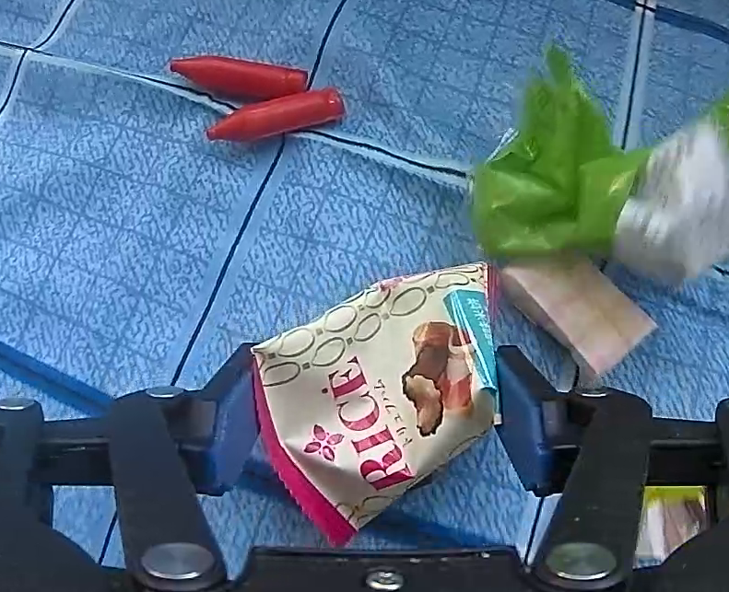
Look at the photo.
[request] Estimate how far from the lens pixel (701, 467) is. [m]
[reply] 0.090
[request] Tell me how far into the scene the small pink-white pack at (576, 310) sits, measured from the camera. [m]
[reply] 0.183
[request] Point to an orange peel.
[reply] not visible
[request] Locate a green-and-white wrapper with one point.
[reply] (628, 186)
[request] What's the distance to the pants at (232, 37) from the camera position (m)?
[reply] can't see any pants
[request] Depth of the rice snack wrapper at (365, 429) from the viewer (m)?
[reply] 0.148
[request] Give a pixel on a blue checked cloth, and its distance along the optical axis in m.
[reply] (18, 186), 0.212 m
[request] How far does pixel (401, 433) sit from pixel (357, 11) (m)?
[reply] 0.157
